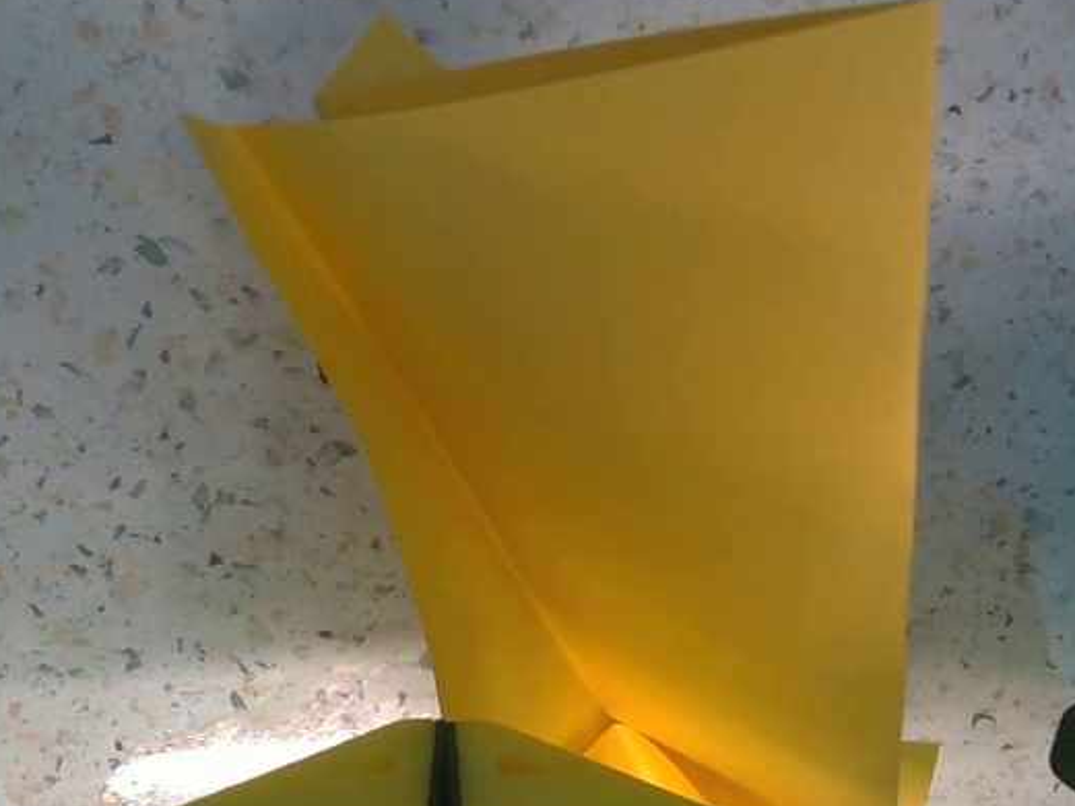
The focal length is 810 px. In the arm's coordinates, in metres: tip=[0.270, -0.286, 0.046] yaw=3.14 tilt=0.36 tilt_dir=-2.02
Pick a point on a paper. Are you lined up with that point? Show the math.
Paper: at (603, 289)
Where the gripper would land: (412, 648)
Error right in the picture ≈ 0.017 m
Error up in the picture ≈ 0.053 m
Picture right, in the arm's axes = (cos(yaw), sin(yaw)) = (cos(3.14), sin(3.14)) = (-1.000, 0.002)
Picture up, in the arm's axes = (-sin(yaw), cos(yaw)) = (-0.002, -1.000)
Move = error right × picture right + error up × picture up = 0.017 × (-1.000, 0.002) + 0.053 × (-0.002, -1.000) = (-0.017, -0.053) m
New position = tip + move = (0.270, -0.286) + (-0.017, -0.053) = (0.253, -0.339) m
Length of the move = √((-0.017)² + (-0.053)²) = 0.056 m
Lined up (within 0.02 m)? 0.056 ≥ 0.02, so no
